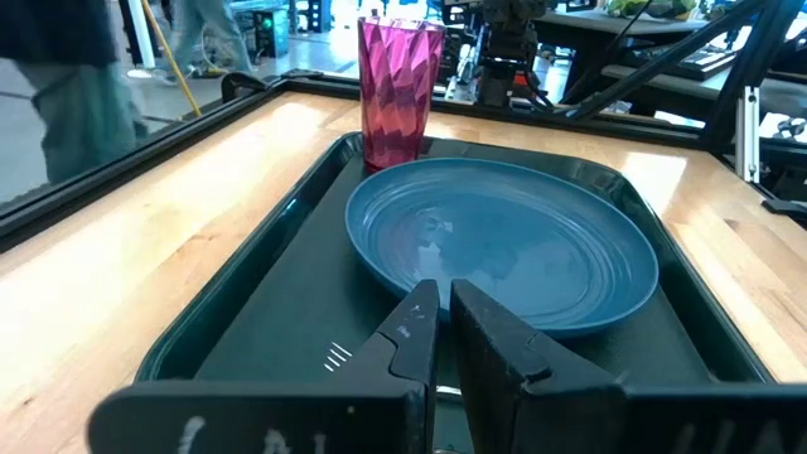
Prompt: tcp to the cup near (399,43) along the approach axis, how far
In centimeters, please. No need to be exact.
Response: Approx. 34 cm.

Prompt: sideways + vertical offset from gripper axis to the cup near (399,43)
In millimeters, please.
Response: Left 19 mm, up 92 mm.

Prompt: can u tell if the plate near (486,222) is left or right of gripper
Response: Right.

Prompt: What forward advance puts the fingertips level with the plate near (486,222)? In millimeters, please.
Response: Approx. 292 mm.

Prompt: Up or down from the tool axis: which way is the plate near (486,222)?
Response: Down.

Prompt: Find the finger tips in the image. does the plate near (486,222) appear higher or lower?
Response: Higher.

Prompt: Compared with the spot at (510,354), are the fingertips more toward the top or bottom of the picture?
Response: Top.

